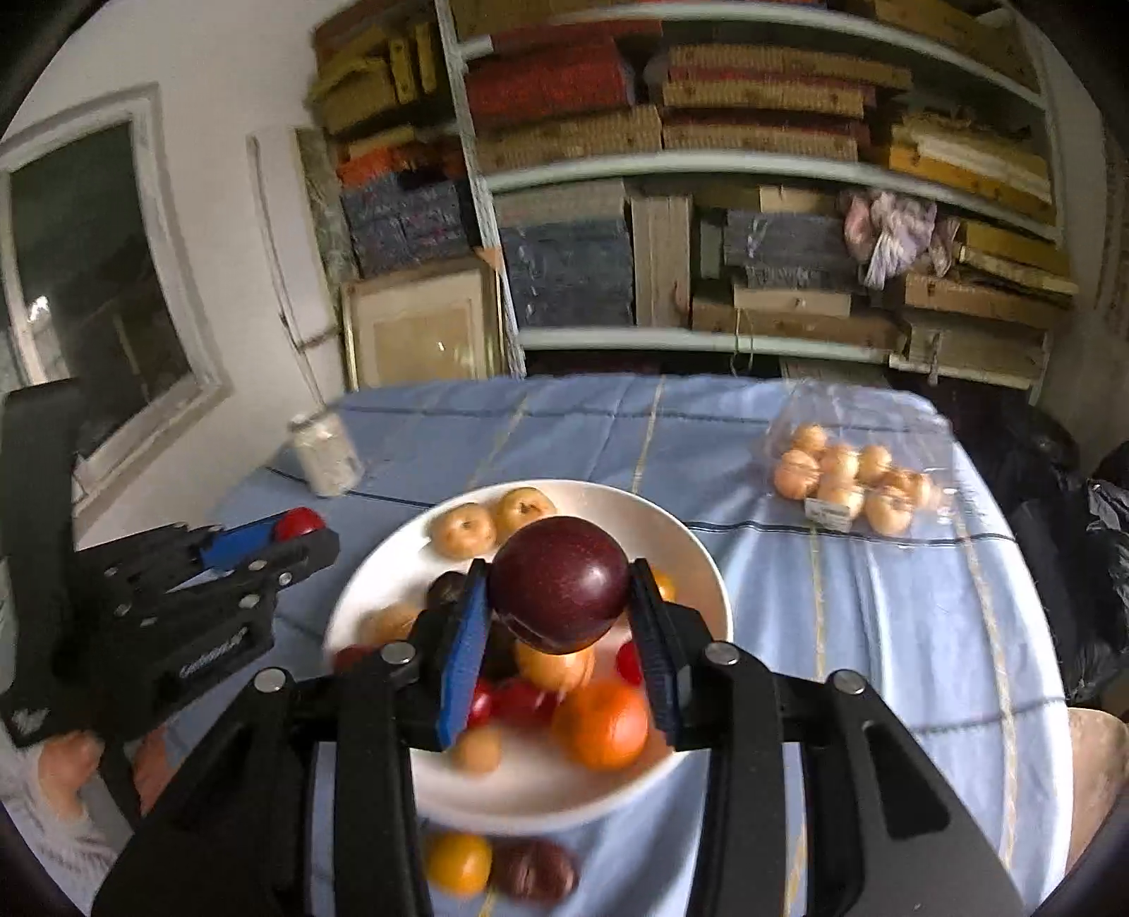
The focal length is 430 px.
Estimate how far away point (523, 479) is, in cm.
41.5
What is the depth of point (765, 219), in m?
0.92
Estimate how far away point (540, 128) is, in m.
0.91
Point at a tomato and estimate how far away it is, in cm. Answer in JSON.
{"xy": [300, 520], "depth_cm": 17.9}
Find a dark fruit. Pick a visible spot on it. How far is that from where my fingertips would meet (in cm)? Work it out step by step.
Where the fingertips would meet: at (561, 584), depth ≈ 12.9 cm
Dark fruit: at (558, 580), depth ≈ 10.6 cm
Ahead = object depth − fingertip depth = 10.6 − 12.9 = -2.3 cm
Right of the fingertips ≈ -0.1 cm
Down from the fingertips ≈ -0.7 cm
Straight-line distance = √(ahead² + right² + down²) = √((-2.3)² + (-0.1)² + (-0.7)²) = 2.4 cm
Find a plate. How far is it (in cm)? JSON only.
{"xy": [538, 791], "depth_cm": 17.7}
